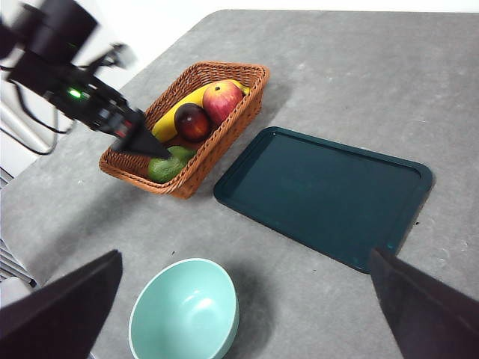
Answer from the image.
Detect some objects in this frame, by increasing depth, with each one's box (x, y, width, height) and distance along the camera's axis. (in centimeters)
- mint green bowl: [129, 259, 110, 100]; 40.1 cm
- dark green tray: [214, 127, 219, 146]; 43.2 cm
- green lime: [148, 146, 47, 37]; 50.9 cm
- red apple: [203, 80, 39, 46]; 54.9 cm
- red apple: [174, 102, 38, 40]; 55.5 cm
- brown wicker basket: [99, 62, 170, 136]; 58.7 cm
- yellow banana: [152, 79, 98, 63]; 58.8 cm

